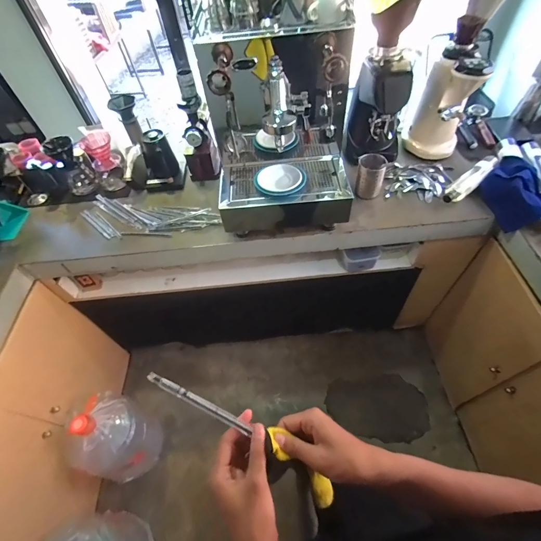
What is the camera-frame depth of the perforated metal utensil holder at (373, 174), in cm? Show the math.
Edge pixels: (374, 153), (368, 200)
True span parallel to the image plane ≈ 16.8 cm
Span in pixels = √((374 - 368)² + (200 - 153)²) = 47 px
Focal length ≈ 300 px
Depth = focal length × true span / span in pixels = 300 × 16.8 / 47 = 107.2 cm
